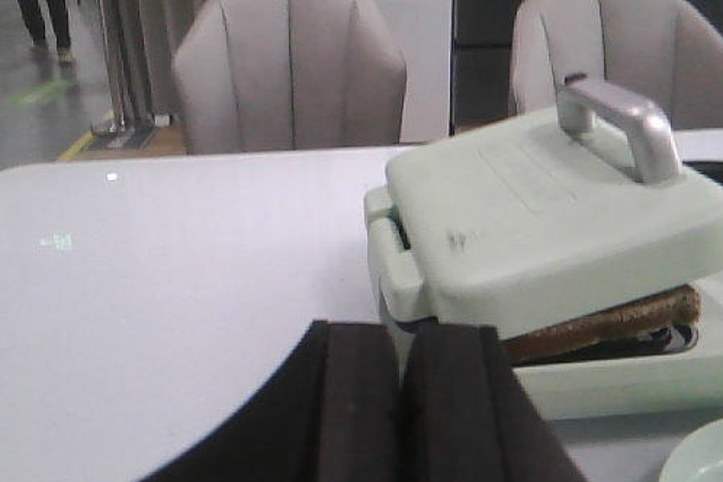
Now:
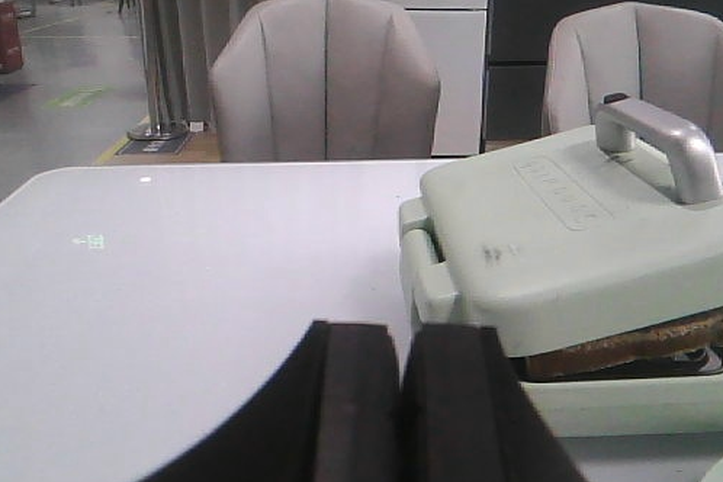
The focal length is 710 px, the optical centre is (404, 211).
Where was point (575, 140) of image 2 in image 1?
[538, 122]
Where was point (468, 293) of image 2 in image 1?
[433, 281]
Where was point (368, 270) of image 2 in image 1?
[335, 260]
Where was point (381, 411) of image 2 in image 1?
on the gripper
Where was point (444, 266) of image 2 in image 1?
[410, 254]
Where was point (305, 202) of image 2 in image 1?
[271, 193]
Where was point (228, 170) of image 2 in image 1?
[195, 164]
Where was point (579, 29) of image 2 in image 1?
[543, 10]
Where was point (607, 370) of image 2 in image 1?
[573, 353]
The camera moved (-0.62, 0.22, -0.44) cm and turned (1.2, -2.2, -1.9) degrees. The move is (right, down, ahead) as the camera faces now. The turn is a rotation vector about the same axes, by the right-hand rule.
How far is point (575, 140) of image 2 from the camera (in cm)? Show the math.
In image 1: (538, 122)
Lens distortion: small
Without the rotation = (538, 122) rotated by (-1.2, 2.2, 1.9) degrees = (569, 141)
Disparity in x = 569 - 575 = -6 px, too small to triangulate
Depth by eye ≈ 53.2 cm
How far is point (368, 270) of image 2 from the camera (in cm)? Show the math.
In image 1: (335, 260)
Lens distortion: small
Without the rotation = (335, 260) rotated by (-1.2, 2.2, 1.9) degrees = (361, 273)
Disparity in x = 361 - 368 = -7 px, too small to triangulate
Depth by eye ≈ 62.6 cm
